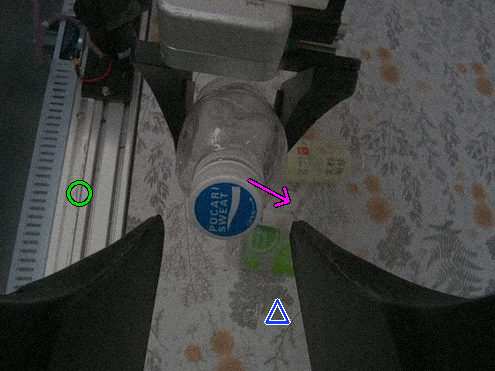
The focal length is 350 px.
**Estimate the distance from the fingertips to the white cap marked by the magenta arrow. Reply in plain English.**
Around 0.380 metres to the white cap marked by the magenta arrow.

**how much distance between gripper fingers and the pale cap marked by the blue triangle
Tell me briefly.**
0.366 metres in a straight line.

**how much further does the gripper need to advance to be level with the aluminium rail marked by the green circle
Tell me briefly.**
Approx. 0.208 metres.

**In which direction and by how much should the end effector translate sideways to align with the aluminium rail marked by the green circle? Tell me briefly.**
Should be 0.203 metres to the left.

